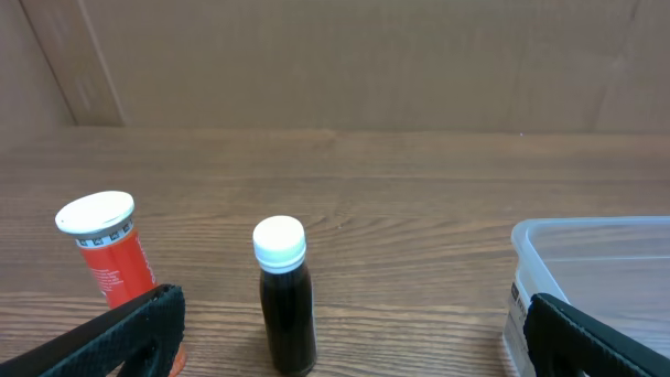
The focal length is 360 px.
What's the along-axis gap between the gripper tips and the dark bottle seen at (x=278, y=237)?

It's 10 cm.

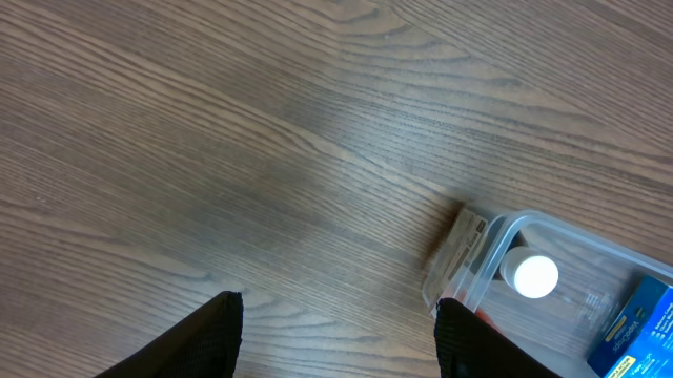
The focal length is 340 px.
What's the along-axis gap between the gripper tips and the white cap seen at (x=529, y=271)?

It's 10 cm.

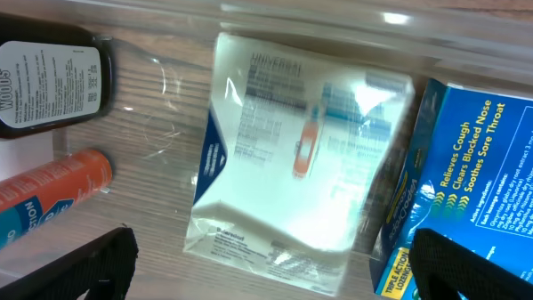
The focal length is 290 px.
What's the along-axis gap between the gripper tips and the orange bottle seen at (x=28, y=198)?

It's 4 cm.

